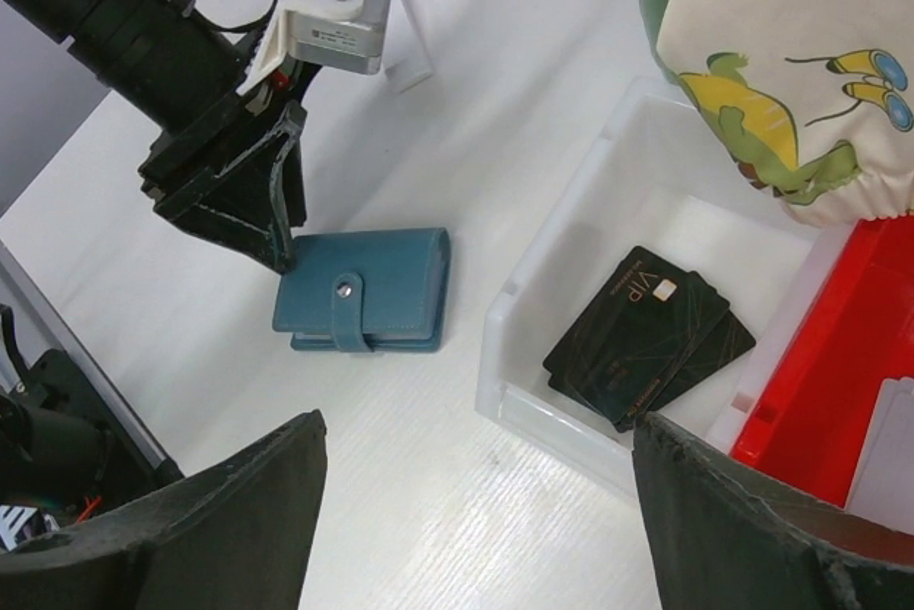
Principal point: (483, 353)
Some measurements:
Locate the black card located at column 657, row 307 relative to the gripper fingertips. Express the answer as x, y, z in centimetres on the camera axes x right, y down, z forward. [9.6, -4.1, 19.3]
